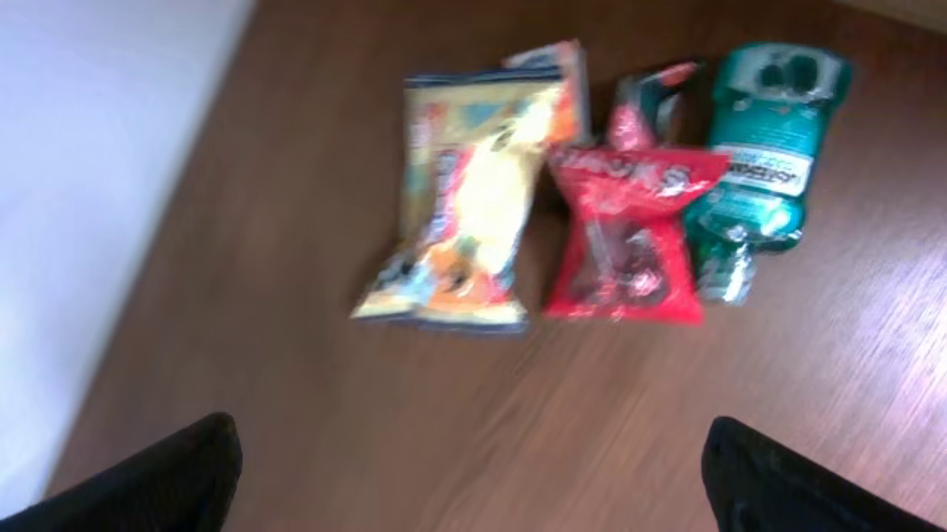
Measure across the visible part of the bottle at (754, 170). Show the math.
True size ~ 17.7 cm
Edges: (714, 300), (793, 45)
Apparent size = sqrt((793 - 714)**2 + (300 - 45)**2) = 267 px
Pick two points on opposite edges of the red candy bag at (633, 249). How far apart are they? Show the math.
True size ~ 12.4 cm
Edges: (631, 318), (638, 151)
Apparent size = sqrt((638 - 631)**2 + (318 - 151)**2) = 167 px
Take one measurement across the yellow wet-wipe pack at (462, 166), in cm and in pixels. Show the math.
True size ~ 21.1 cm
Edges: (437, 327), (478, 72)
Apparent size = sqrt((478 - 437)**2 + (327 - 72)**2) = 258 px
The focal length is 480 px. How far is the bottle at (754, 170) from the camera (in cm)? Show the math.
Distance from the camera = focal length * true size / apparent size = 480 * 17.7 / 267 = 31.8 cm
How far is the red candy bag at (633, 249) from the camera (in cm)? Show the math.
Distance from the camera = focal length * true size / apparent size = 480 * 12.4 / 167 = 35.6 cm
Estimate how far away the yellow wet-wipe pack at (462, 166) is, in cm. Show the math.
Distance from the camera = focal length * true size / apparent size = 480 * 21.1 / 258 = 39.3 cm
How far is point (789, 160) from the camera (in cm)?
31.4
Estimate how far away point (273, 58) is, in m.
0.478
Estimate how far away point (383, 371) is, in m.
0.429
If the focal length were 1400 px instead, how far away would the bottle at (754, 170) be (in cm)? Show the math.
Distance from the camera = focal length * true size / apparent size = 1400 * 17.7 / 267 = 92.8 cm
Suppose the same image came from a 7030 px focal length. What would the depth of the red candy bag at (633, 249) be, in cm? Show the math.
Distance from the camera = focal length * true size / apparent size = 7030 * 12.4 / 167 = 522.0 cm
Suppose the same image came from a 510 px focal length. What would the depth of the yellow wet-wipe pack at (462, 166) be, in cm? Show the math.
Distance from the camera = focal length * true size / apparent size = 510 * 21.1 / 258 = 41.7 cm
